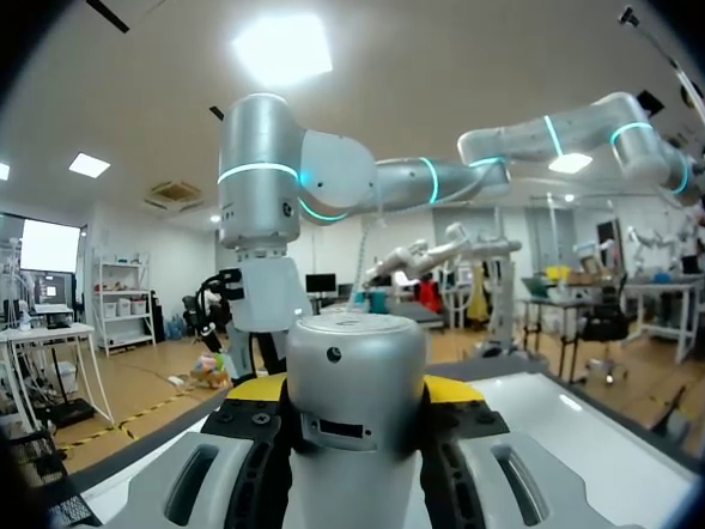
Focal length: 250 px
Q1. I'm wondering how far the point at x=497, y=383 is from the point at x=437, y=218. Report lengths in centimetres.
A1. roughly 475 centimetres

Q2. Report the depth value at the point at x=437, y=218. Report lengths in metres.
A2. roughly 4.78 metres

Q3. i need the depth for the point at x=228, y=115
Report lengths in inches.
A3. roughly 10 inches

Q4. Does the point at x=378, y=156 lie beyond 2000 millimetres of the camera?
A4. yes

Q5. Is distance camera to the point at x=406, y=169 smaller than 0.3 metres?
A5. no

